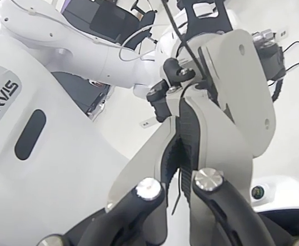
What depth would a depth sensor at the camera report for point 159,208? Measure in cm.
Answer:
8.4
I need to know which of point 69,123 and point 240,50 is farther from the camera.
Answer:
point 69,123
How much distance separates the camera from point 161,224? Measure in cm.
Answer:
8.7
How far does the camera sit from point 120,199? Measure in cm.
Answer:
8.8
